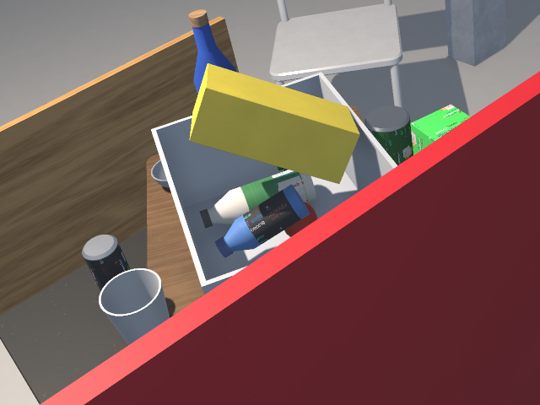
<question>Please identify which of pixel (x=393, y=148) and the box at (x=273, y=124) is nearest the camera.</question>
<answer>the box at (x=273, y=124)</answer>
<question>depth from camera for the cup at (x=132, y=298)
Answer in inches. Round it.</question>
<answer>41 inches</answer>
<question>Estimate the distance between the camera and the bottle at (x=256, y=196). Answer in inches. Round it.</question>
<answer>46 inches</answer>
